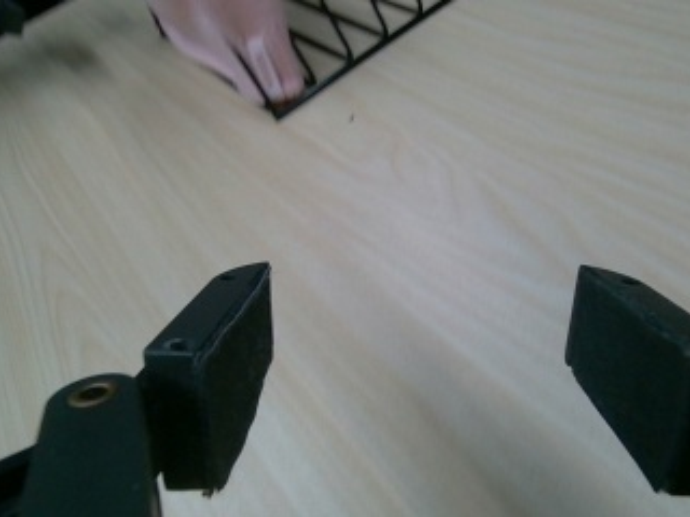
Question: Which sits closer to the camera, point (7, 291) or point (59, 403), in this frame?
Answer: point (59, 403)

Question: Point (673, 33) and point (585, 341): which is further from the camera?
Answer: point (673, 33)

Question: In terms of distance to the camera, which is greater: point (261, 289) or point (121, 126)?
Answer: point (121, 126)

Question: Camera-to-point (292, 436) range? In centimeters, please. Digits only.
Answer: 17.8

Question: Estimate the real-world distance between point (121, 126) and point (673, 33). In centimeters, please. Digits only.
Answer: 35.2

Question: Between point (585, 341) and point (59, 403), how far is it? In centimeters, please. Digits only.
Answer: 9.1

Question: Could you tell me how far apart point (261, 289) and point (7, 291) really are? In centimeters, please. Digits only.
Answer: 25.0

